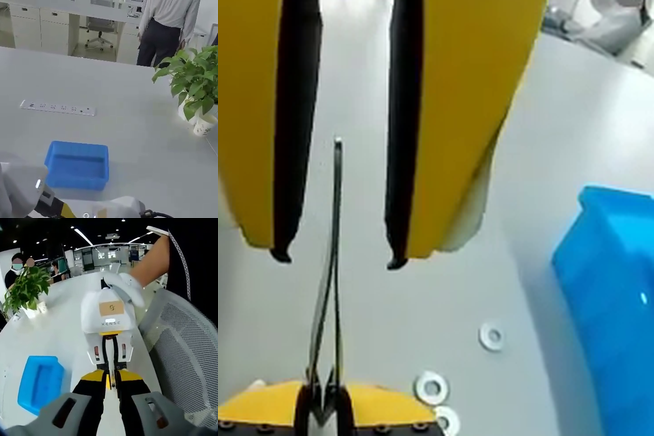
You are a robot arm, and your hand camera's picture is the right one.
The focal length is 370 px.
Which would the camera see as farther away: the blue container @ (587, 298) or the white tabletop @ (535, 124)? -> white tabletop
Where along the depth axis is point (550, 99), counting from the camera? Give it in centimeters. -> 43.7
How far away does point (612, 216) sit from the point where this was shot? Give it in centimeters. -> 21.3
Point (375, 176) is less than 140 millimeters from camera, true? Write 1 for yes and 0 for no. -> 0
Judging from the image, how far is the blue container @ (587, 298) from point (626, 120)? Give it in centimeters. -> 40.6
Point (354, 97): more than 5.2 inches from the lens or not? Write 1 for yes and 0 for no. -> 1
